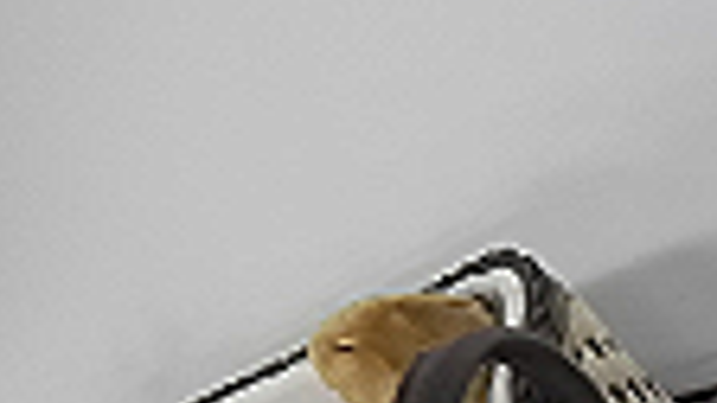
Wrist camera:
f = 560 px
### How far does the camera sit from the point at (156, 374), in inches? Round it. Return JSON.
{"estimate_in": 25}

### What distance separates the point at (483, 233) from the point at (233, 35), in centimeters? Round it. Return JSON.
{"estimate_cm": 20}

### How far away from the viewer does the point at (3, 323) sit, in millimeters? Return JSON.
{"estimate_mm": 705}

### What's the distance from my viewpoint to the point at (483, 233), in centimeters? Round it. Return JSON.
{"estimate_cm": 37}

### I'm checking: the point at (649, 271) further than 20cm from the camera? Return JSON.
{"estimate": true}

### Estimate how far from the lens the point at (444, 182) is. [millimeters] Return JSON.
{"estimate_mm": 355}

